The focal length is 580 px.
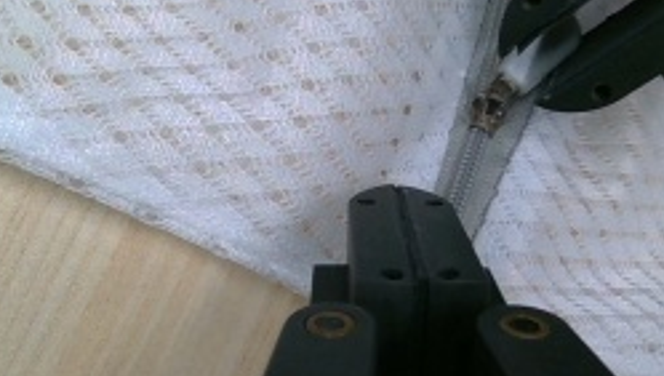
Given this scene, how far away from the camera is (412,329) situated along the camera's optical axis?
0.210ft

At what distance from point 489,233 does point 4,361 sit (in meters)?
0.09

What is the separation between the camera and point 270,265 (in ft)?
0.35

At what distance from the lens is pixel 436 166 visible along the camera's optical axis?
116 mm

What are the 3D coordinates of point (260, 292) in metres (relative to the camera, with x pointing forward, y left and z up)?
(0.108, 0.013, -0.020)

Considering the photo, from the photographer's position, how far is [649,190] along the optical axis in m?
0.13

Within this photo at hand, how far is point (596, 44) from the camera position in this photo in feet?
0.34

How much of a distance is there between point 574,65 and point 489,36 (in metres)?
0.02

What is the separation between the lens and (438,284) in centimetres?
6.3

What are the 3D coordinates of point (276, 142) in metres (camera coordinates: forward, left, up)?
(0.110, 0.010, 0.008)

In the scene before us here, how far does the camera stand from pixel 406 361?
6.6 cm

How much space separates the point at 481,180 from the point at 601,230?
1.20 inches

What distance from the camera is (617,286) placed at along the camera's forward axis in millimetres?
122

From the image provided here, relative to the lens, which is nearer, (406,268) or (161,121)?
(406,268)

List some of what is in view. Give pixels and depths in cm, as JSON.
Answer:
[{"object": "slider", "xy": [489, 105], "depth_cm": 11.9}]

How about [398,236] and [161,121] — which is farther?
[161,121]

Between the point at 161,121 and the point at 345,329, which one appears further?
the point at 161,121
